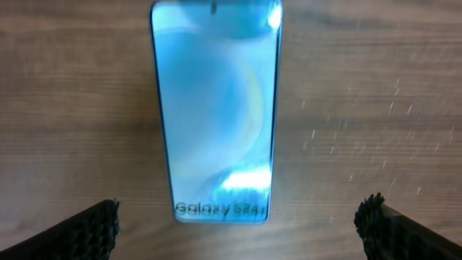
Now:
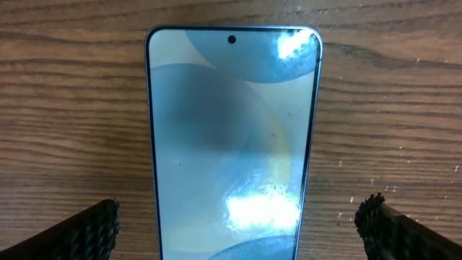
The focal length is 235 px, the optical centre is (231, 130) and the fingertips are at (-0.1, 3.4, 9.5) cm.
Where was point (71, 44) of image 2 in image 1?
[91, 15]
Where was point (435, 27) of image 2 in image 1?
out of view
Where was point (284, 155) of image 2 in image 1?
[258, 106]
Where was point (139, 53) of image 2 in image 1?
[144, 19]
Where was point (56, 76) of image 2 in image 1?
[81, 43]
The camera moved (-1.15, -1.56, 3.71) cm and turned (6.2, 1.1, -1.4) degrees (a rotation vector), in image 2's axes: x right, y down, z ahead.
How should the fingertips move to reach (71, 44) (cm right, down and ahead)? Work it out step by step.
Same point in image 1: (91, 15)
Lens distortion: small
Corrected for the turn = (91, 15) rotated by (-6.2, -1.1, 1.4) degrees = (94, 41)
Parallax in x = 94 - 71 = 23 px
Pixels from centre = 94 - 231 = -137 px
Depth = (focal length * move right - pixels from centre * move ahead) / parallax = (235 * (-1.15) - (-137) * 3.71) / 23 = (-270.25 - (-508.27)) / 23 = 238.02 / 23 = 10.3 cm
Right of the camera = (x - centre x) * depth / focal length = (71 - 231) * 10.3 / 235 = -7.0 cm
Down from the camera = (y - centre y) * depth / focal length = (44 - 130) * 10.3 / 235 = -3.8 cm
Offset = (right, down, depth) - fingertips = (-7.0, -3.8, 10.3) - (-0.1, 3.4, 9.5) = (-6.9, -7.2, 0.8) cm
Between the fingers? no
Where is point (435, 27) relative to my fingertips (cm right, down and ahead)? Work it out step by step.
Same point in image 1: out of view, so can't triangulate
Estimated depth ~ 10.2 cm
Right of the camera = (x - centre x) * depth / focal length = (435 - 231) * 10.2 / 235 = 8.9 cm
Down from the camera = (y - centre y) * depth / focal length = (27 - 130) * 10.2 / 235 = -4.5 cm
Offset = (right, down, depth) - fingertips = (8.9, -4.5, 10.2) - (-0.1, 3.4, 9.5) = (9.0, -7.9, 0.7) cm
Between the fingers? no
